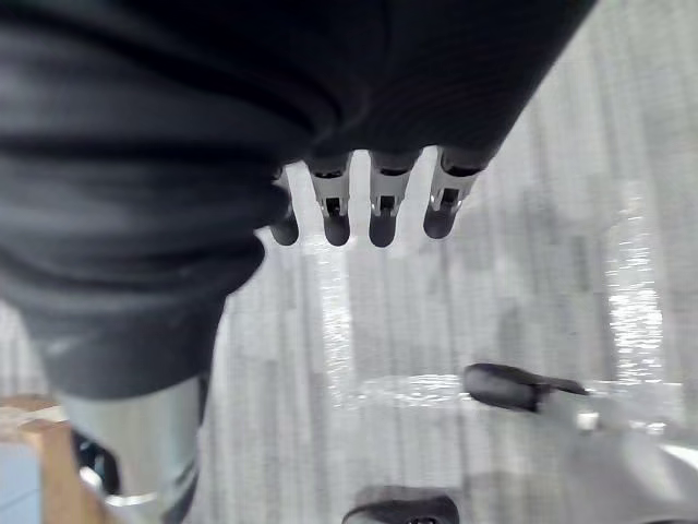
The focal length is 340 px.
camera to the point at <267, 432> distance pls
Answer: 70.3 cm
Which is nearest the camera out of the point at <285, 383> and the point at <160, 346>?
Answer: the point at <160, 346>
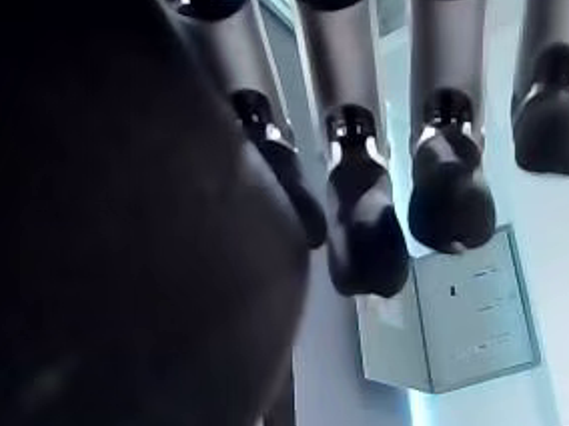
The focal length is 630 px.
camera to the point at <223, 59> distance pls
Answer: 9.9 cm
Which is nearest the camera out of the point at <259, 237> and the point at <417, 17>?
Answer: the point at <259, 237>
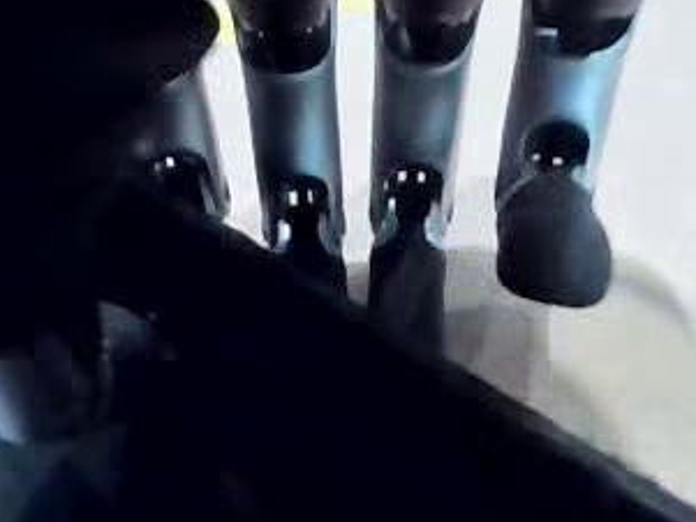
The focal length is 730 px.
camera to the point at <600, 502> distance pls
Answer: 7.9 cm
